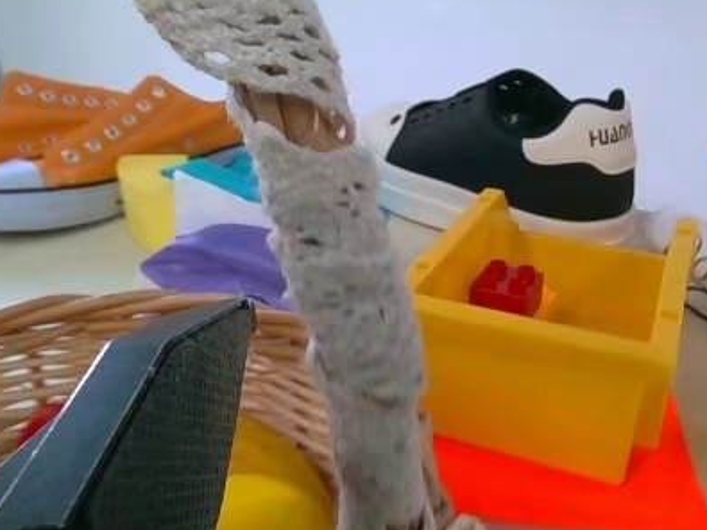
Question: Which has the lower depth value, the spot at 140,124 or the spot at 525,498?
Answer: the spot at 525,498

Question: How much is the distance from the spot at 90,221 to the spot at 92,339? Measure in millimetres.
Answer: about 343 mm

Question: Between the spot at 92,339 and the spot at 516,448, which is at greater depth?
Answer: the spot at 516,448

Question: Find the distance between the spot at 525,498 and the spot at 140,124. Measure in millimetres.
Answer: about 449 mm

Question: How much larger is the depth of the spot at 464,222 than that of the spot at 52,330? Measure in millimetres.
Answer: about 145 mm

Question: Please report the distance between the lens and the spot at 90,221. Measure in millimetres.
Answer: about 572 mm

